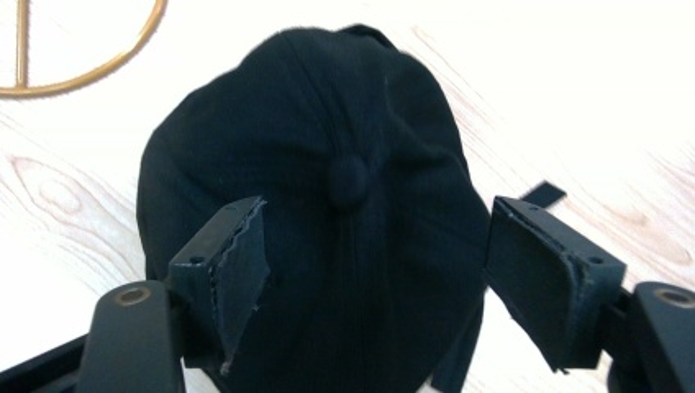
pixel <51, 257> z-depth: 7.4 inches
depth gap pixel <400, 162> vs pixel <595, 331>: 3.6 inches
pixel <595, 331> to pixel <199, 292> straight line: 2.9 inches
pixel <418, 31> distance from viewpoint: 9.7 inches
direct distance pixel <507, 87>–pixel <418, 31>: 2.9 inches
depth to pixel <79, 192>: 7.7 inches
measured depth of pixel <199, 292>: 2.6 inches
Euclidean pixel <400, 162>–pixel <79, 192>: 6.9 inches
